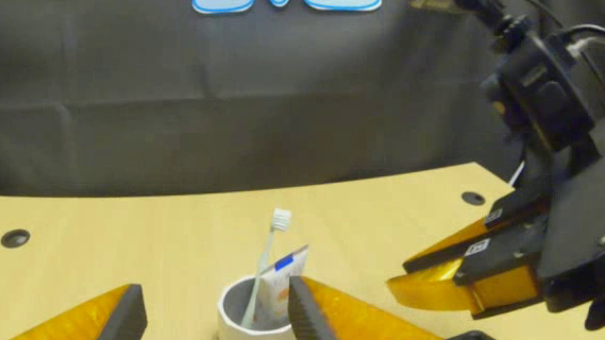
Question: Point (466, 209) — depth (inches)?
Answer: 28.5 in.

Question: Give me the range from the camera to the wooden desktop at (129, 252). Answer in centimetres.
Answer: 51.0 cm.

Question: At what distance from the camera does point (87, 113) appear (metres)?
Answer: 0.624 m.

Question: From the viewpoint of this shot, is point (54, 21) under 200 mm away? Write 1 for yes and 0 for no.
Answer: 0

